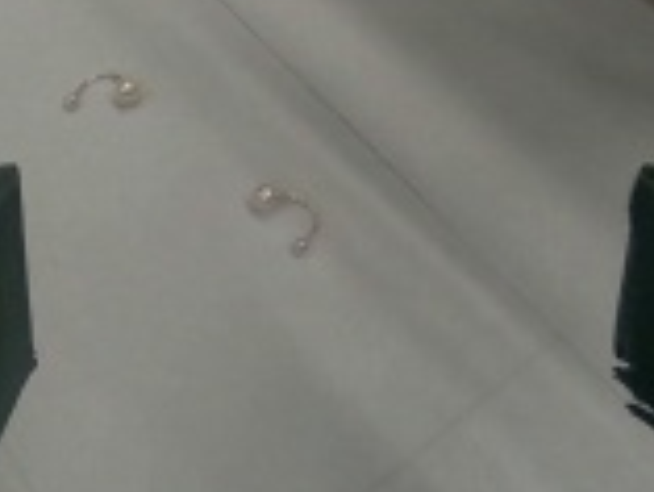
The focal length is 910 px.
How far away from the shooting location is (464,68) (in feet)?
0.667

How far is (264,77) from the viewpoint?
0.199 m

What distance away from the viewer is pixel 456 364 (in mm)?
171

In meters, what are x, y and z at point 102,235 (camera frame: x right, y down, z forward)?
(-0.045, -0.002, 0.178)

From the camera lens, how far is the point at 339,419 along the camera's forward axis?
164mm

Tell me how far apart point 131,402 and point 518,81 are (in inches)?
4.26

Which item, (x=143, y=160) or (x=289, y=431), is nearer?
(x=289, y=431)

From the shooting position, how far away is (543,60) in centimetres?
20.5

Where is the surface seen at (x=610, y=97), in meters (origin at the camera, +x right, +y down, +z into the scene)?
(0.061, -0.033, 0.201)

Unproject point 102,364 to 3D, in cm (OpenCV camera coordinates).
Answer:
(-4.2, 2.2, 16.6)

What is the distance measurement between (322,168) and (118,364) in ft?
0.190

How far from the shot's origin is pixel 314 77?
20.0 centimetres

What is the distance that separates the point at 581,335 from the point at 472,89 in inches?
2.32

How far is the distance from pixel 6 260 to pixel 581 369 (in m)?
0.115

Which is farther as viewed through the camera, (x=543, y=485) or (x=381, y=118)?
(x=381, y=118)

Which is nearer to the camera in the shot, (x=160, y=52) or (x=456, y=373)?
(x=456, y=373)

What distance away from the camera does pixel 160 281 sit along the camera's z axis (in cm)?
17.5

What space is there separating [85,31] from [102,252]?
58 mm

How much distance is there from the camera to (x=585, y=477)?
0.163 m

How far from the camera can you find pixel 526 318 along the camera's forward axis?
0.577 feet

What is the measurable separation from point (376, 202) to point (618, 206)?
49 millimetres
